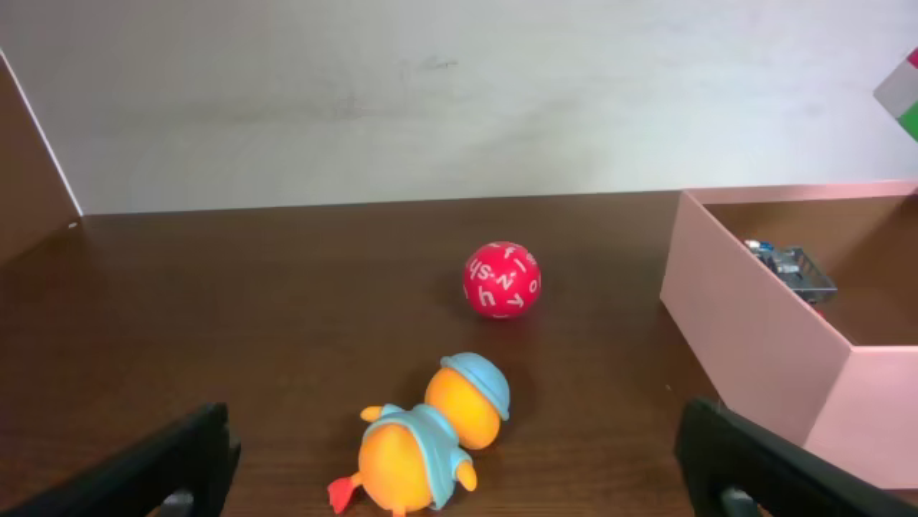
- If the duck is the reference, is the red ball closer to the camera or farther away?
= farther
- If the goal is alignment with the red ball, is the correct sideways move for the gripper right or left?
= right
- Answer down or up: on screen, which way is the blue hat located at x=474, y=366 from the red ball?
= down
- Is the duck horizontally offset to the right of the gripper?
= no
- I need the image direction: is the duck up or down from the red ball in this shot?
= down
